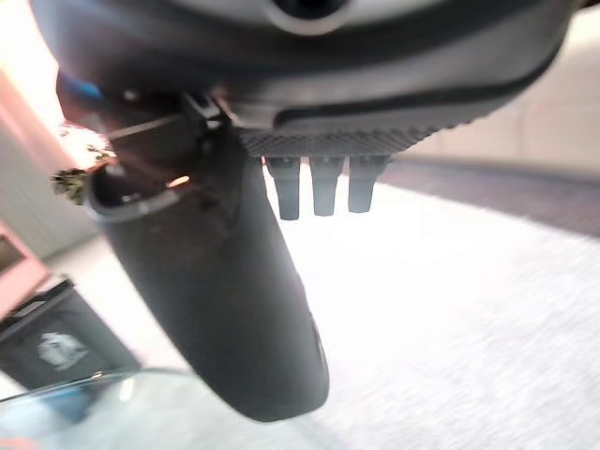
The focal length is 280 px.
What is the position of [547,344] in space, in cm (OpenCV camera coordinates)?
(35.1, 15.8, 39.7)

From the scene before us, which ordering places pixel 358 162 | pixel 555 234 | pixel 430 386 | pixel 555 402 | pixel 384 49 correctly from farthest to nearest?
pixel 555 234
pixel 430 386
pixel 555 402
pixel 358 162
pixel 384 49

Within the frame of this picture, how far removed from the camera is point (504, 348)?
1.387 feet

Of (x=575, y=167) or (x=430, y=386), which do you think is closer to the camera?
(x=430, y=386)

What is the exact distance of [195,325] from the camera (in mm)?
68

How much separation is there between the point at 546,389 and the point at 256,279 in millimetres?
472

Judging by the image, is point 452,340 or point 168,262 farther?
point 452,340

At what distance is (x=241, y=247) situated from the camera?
6.5 centimetres

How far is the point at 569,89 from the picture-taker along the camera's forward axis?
571 mm

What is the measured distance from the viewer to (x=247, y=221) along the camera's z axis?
65 mm

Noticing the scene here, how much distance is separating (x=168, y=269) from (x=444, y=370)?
1.646 ft

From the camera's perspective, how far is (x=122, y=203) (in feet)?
0.183

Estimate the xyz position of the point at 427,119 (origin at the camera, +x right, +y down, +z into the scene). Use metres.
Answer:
(0.026, -0.023, 0.057)

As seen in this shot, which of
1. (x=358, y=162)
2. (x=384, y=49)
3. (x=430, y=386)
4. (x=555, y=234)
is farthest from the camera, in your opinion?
(x=555, y=234)

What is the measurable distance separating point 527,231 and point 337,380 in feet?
1.620

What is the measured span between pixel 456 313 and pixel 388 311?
128 millimetres

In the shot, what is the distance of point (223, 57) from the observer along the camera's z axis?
45 mm

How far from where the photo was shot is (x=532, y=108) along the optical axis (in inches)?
26.15

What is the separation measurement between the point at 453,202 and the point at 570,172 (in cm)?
25.8

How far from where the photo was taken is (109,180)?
56mm

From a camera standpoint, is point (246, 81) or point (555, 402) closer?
point (246, 81)

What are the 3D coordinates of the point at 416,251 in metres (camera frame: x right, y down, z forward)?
(0.290, 0.046, 0.703)

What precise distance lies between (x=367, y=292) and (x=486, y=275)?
0.243 metres
